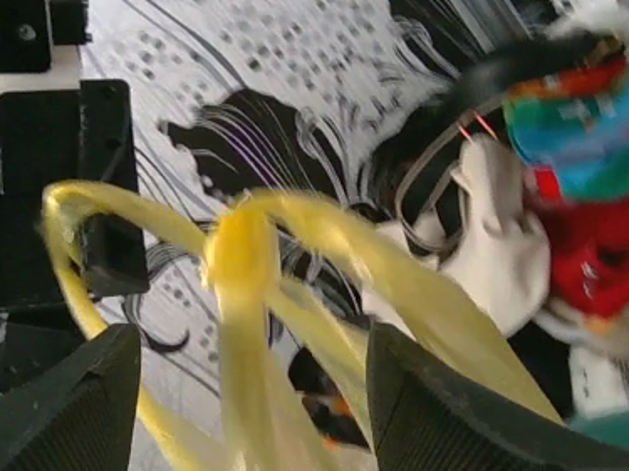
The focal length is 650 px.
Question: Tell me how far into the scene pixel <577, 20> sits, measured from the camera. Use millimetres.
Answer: 745 mm, roughly.

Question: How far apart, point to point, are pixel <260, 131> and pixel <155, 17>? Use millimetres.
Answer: It's about 187 mm.

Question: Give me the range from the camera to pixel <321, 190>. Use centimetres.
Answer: Maybe 87.4 cm.

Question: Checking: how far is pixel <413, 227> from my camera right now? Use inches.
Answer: Approximately 31.2 in.

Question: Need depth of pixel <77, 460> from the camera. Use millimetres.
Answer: I'd say 95 mm.

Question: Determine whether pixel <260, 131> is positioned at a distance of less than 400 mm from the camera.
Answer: No

